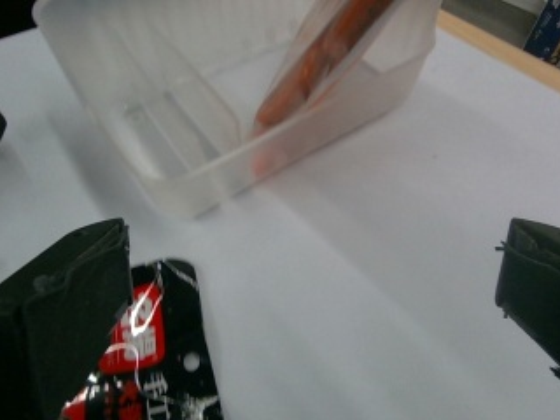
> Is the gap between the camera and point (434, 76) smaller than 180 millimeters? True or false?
False.
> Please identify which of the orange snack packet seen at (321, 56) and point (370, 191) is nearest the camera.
The nearer one is the orange snack packet seen at (321, 56).
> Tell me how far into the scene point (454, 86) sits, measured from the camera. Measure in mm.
Approximately 311 millimeters.
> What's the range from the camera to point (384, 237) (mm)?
That's 233 millimeters.
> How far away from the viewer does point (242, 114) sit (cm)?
30.0 centimeters, roughly.
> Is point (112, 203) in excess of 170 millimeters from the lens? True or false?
True.
